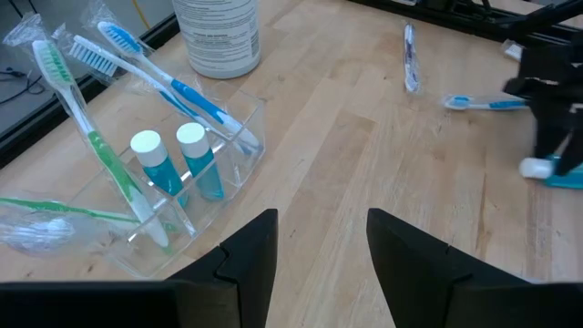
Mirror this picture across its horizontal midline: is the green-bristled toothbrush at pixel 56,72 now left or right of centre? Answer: left
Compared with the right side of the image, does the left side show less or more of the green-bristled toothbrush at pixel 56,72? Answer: more
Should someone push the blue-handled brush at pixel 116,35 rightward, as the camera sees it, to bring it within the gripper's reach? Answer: yes
